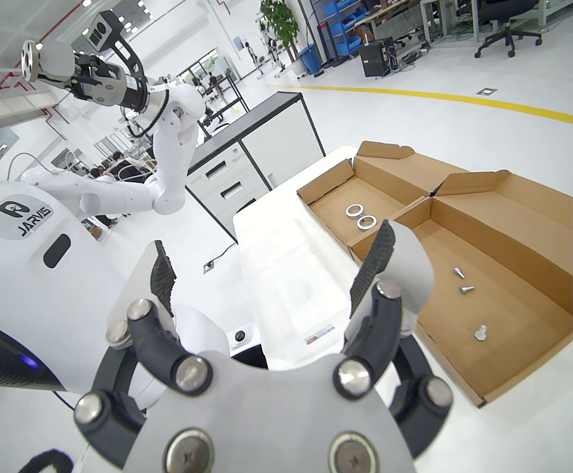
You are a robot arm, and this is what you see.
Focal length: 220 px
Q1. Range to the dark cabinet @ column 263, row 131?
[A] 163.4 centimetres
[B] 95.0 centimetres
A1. B

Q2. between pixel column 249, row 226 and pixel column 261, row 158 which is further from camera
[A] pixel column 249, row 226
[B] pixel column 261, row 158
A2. B

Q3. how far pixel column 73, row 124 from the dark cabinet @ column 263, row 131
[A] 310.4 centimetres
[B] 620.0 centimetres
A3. B

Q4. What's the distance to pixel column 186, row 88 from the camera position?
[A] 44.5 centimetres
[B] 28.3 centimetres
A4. A

